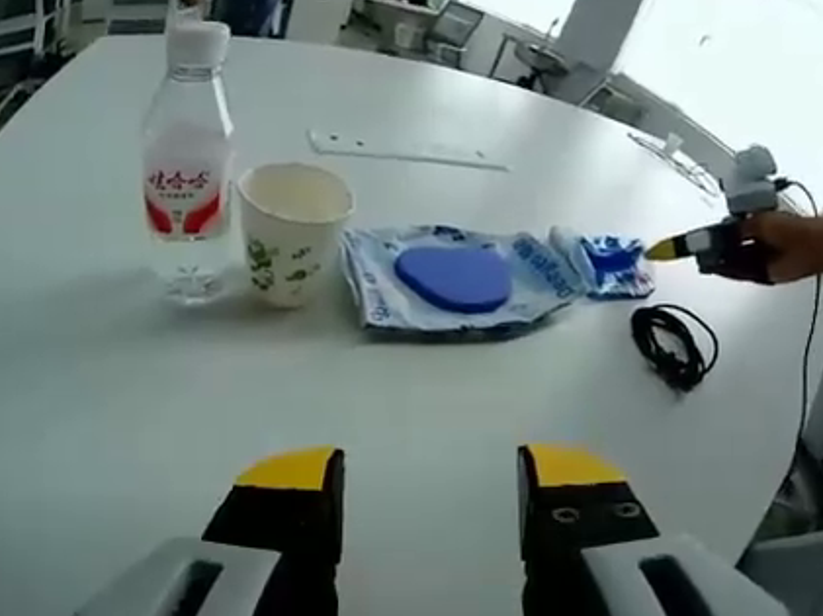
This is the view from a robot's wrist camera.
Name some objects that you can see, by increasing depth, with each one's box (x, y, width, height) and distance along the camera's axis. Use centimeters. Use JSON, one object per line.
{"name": "clear plastic bottle", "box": [143, 20, 92, 283], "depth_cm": 17.1}
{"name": "paper cup", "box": [238, 162, 116, 145], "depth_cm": 27.3}
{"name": "black coiled cable", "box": [631, 303, 88, 88], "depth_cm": 34.7}
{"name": "small blue plastic packet", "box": [342, 225, 243, 115], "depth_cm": 37.5}
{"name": "small blue plastic packet", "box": [549, 227, 106, 74], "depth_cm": 44.1}
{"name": "white plastic strip", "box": [309, 129, 201, 43], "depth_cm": 47.0}
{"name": "office chair", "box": [424, 0, 61, 68], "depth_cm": 276.2}

